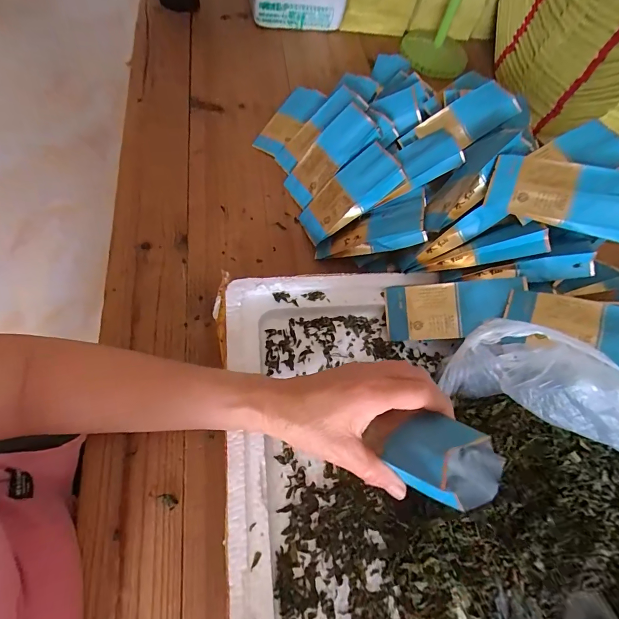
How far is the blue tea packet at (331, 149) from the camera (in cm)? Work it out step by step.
Endpoints: (369, 116), (290, 195)
Real span ~ 14.0 cm
Span in pixels = sqrt((369 - 290)**2 + (195 - 116)**2) = 112 px
Focal length ~ 360 px
Depth = focal length * real span / span in pixels = 360 * 14.0 / 112 = 45.0 cm
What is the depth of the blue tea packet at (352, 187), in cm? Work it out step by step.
Endpoints: (304, 231), (394, 157)
Real span ~ 13.8 cm
Span in pixels = sqrt((394 - 304)**2 + (231 - 157)**2) = 117 px
Depth = focal length * real span / span in pixels = 360 * 13.8 / 117 = 42.5 cm
